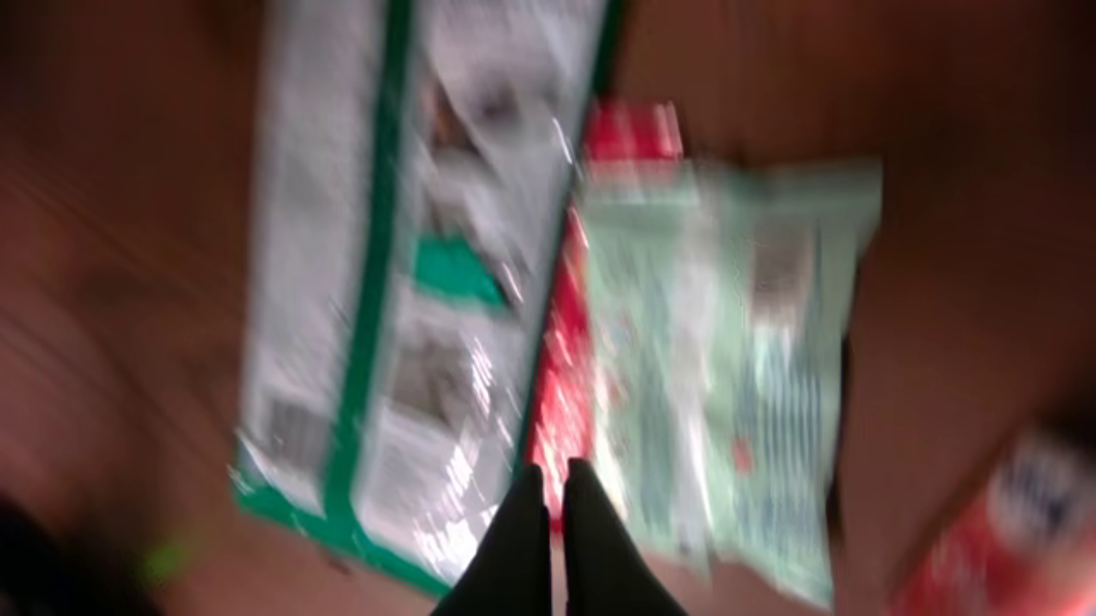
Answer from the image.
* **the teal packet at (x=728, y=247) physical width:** 81 millimetres
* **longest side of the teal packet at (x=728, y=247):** 139 millimetres
